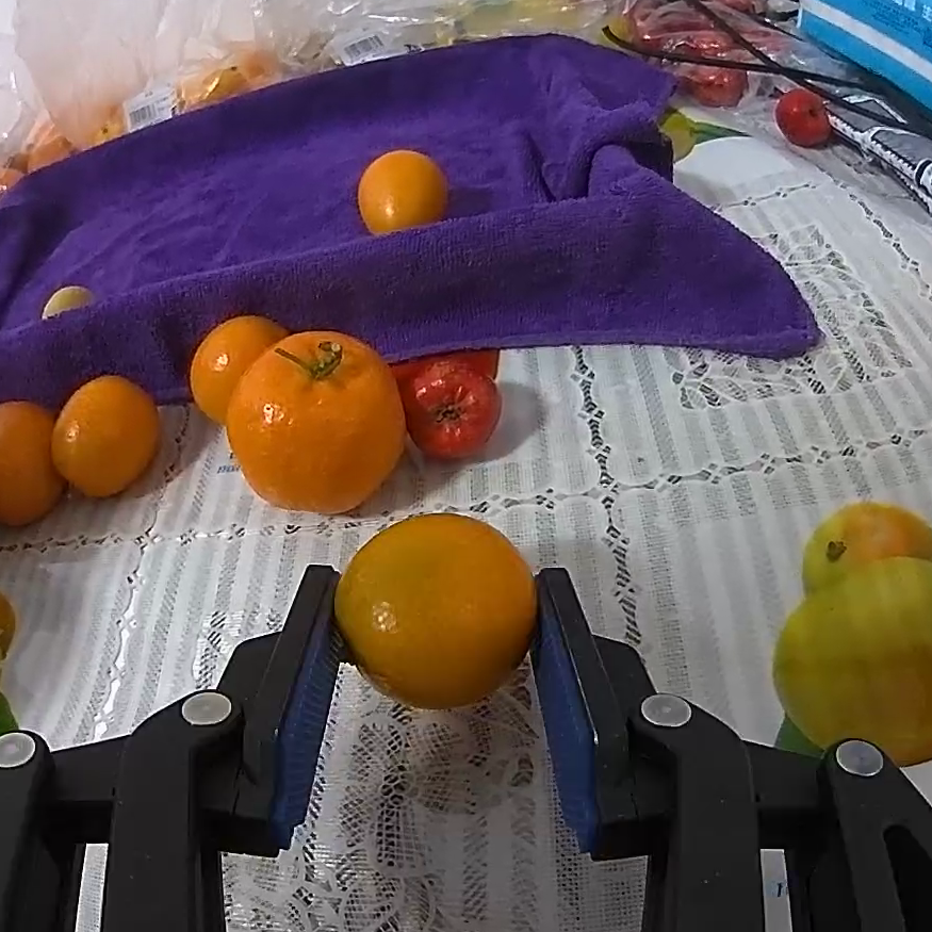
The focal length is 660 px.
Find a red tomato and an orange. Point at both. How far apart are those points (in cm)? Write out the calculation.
Red tomato: pixel (451, 403), depth ≈ 15.8 cm
Orange: pixel (438, 595), depth ≈ 9.9 cm
Offset in the image plane ≈ 3.1 cm
Depth offset = 15.8 - 9.9 = 5.9 cm
Distance = √(offset in the image plane² + depth offset²) = √(3.1² + 5.9²) = 6.7 cm
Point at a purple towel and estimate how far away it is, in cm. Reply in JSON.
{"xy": [208, 215], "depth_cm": 29.4}
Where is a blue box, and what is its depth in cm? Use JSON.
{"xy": [864, 4], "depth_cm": 22.9}
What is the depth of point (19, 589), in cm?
16.5
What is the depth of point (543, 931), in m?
0.085
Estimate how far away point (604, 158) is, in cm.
18.6
